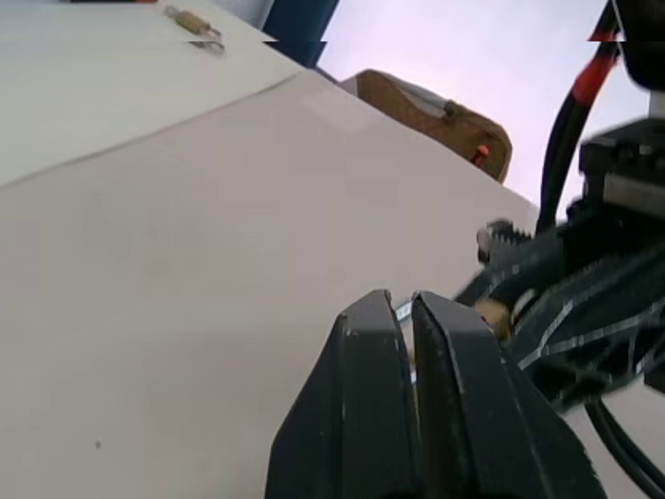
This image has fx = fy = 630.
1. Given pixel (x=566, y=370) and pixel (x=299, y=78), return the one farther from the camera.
Pixel (x=299, y=78) is farther.
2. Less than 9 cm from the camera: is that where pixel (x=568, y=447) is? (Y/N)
Y.
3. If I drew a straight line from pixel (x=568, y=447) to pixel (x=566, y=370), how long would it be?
About 5.8 cm apart.
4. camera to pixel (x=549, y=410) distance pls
Approximately 6.7 cm.
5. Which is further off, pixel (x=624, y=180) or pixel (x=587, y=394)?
Pixel (x=624, y=180), it's more distant.
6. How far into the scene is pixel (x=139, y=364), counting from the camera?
Maybe 23.2 cm.
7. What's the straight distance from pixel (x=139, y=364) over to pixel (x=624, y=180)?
It comes to 17.4 cm.
